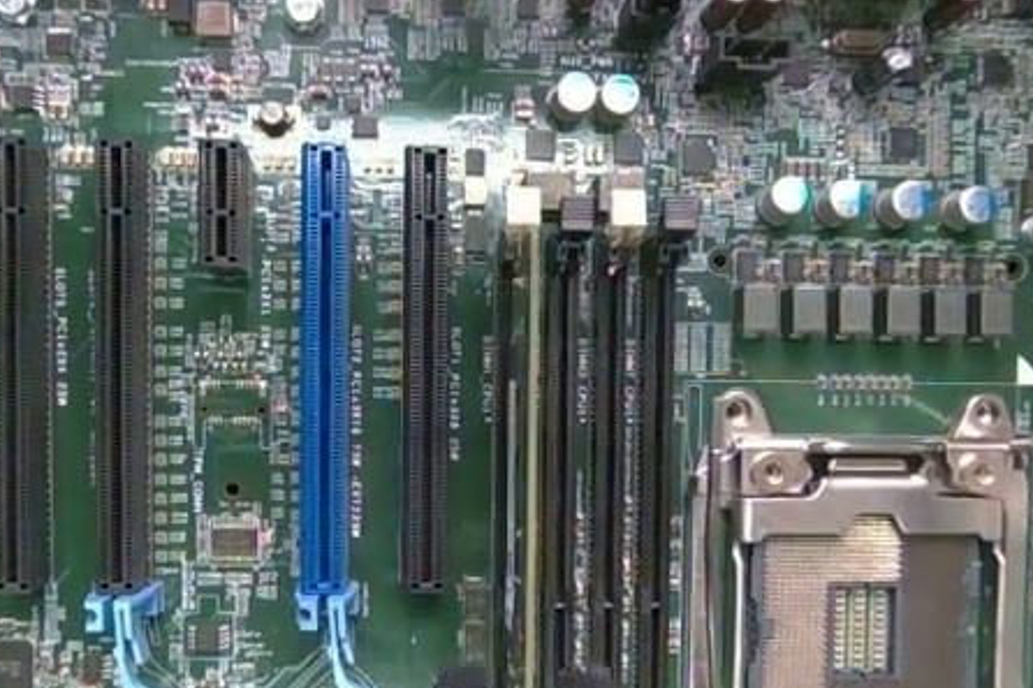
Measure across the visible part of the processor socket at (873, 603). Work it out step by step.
Actual size: about 7.2 cm
Opposite edges: (707, 600), (1024, 606)
Size in the image = sqrt((1024 - 707)^2 + (606 - 600)^2) = 317 px
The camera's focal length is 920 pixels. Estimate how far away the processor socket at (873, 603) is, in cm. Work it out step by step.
Depth = focal length * actual size / size in the image = 920 * 7.2 / 317 = 20.9 cm
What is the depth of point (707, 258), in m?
0.20
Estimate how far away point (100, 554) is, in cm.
18.3
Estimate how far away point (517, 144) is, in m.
0.19
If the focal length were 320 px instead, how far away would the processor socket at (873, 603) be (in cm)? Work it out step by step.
Depth = focal length * actual size / size in the image = 320 * 7.2 / 317 = 7.3 cm
